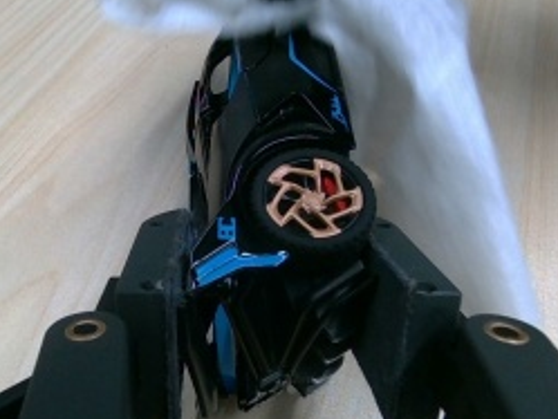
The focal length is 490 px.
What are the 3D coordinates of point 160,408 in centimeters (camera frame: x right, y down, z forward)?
(-1.9, 3.1, 7.4)

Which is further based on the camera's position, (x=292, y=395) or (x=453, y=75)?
(x=292, y=395)

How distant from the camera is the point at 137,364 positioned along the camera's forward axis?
0.231 ft

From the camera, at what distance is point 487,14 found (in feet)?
0.78

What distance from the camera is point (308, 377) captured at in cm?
8.3

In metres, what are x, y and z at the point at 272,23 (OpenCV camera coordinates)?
(-0.002, -0.035, 0.092)

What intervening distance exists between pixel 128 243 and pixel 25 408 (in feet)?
0.34

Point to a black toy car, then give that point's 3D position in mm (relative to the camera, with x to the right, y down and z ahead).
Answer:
(283, 173), at (0, -5, 74)

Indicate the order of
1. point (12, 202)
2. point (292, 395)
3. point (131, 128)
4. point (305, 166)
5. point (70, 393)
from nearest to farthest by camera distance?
point (70, 393) → point (305, 166) → point (292, 395) → point (12, 202) → point (131, 128)

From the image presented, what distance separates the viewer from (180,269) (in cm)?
8.0

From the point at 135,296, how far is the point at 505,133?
0.17 m

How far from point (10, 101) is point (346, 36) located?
0.15 metres

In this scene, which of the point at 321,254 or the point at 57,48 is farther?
the point at 57,48

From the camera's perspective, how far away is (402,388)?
0.08 meters

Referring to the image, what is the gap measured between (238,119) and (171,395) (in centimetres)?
4.8

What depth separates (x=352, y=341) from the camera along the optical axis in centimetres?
8.3

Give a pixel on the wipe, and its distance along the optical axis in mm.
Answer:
(417, 92), 104 mm

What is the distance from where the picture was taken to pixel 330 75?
0.09 metres

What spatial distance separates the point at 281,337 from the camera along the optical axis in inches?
2.98
